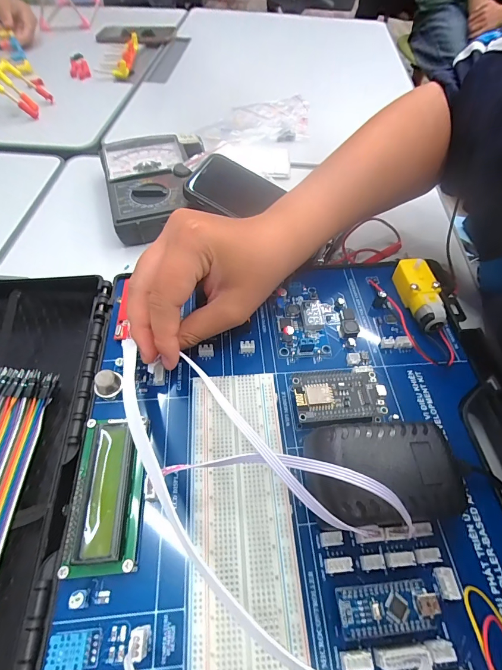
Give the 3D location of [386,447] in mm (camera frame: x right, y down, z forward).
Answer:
(72, 59, 175)

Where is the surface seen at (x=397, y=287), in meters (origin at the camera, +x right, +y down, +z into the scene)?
(0.125, -0.041, 0.284)

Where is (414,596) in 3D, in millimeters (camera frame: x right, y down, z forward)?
(78, 125, 158)

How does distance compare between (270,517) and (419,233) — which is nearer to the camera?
(270,517)

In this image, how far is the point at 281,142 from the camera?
0.488m

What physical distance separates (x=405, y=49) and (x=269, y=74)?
76.9 centimetres

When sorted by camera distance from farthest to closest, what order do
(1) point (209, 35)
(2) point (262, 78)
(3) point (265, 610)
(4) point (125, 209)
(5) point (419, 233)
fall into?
(2) point (262, 78)
(1) point (209, 35)
(5) point (419, 233)
(4) point (125, 209)
(3) point (265, 610)

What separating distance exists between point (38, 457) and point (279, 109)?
1.805 ft

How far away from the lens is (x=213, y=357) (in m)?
0.244

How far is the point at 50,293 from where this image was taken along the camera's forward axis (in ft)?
0.929

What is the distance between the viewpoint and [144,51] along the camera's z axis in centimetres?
68.5

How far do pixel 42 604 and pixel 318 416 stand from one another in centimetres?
16.9

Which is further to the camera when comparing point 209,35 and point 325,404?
point 209,35

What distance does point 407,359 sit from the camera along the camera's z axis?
246 millimetres

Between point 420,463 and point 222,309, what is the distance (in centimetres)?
14.0

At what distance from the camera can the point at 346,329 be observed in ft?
0.826

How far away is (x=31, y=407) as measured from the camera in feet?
0.771

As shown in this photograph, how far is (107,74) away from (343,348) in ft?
2.135

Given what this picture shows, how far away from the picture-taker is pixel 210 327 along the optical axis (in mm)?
215

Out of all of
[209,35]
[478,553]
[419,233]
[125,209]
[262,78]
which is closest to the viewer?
[478,553]

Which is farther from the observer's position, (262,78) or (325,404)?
(262,78)

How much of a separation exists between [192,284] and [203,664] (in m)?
0.181

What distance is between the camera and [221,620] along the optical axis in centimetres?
15.5
